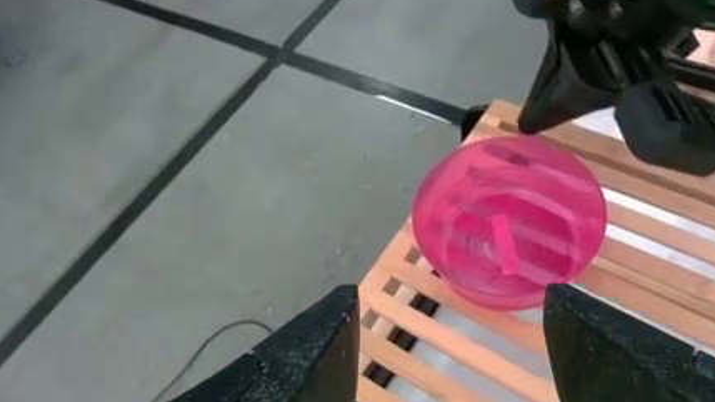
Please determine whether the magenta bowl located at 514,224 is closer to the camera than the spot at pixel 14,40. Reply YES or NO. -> YES
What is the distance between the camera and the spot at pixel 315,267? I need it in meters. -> roughly 1.57 m
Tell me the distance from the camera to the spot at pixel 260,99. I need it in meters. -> roughly 2.05 m
